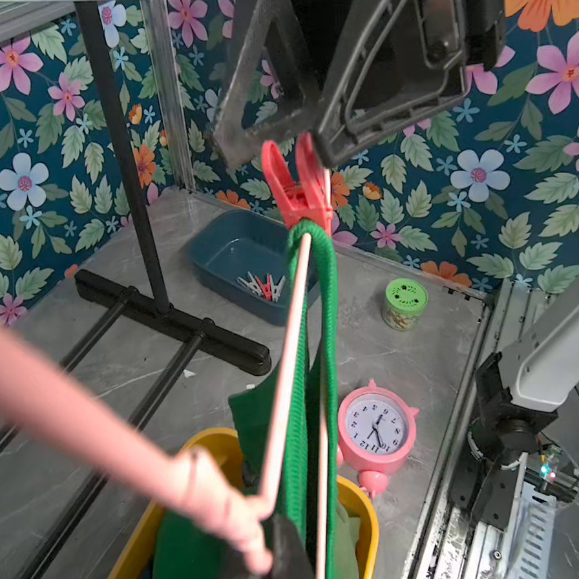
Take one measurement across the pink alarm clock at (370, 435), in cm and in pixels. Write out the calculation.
Real size ≈ 11.6 cm
Endpoints: (349, 465), (398, 396)
Size in pixels = √((398 - 349)² + (465 - 396)²) = 85 px
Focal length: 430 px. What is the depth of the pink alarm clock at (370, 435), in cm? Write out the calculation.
Distance from the camera = focal length × real size / size in pixels = 430 × 11.6 / 85 = 58.7 cm
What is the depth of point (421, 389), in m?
0.670
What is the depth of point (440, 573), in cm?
50.6
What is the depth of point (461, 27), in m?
0.165
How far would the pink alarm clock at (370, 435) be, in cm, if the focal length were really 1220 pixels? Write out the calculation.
Distance from the camera = focal length × real size / size in pixels = 1220 × 11.6 / 85 = 166.5 cm
